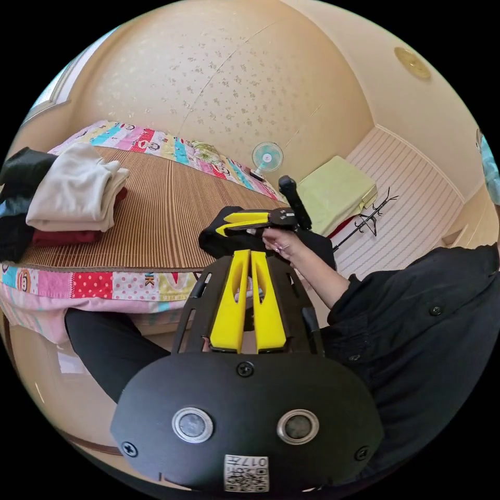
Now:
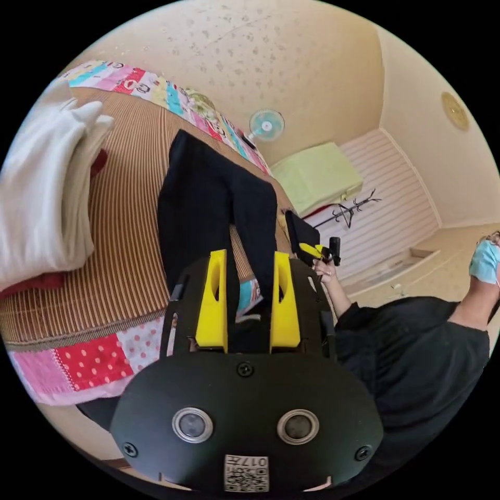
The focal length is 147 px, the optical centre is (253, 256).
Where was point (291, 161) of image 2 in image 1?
[303, 186]
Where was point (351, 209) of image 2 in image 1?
[372, 216]
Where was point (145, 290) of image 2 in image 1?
[141, 257]
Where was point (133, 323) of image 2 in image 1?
[127, 271]
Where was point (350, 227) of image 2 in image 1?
[377, 235]
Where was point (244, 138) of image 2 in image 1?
[251, 174]
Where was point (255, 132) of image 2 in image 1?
[260, 166]
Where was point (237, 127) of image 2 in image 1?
[244, 166]
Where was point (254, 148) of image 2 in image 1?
[263, 180]
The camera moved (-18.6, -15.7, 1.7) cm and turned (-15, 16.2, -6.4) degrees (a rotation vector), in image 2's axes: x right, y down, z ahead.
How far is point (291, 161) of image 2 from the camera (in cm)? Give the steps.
In image 1: (303, 186)
Lens distortion: too large to triangulate
Estimated depth ≈ 183.8 cm
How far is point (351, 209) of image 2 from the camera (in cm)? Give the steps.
In image 1: (372, 216)
Lens distortion: too large to triangulate
Estimated depth ≈ 184.3 cm
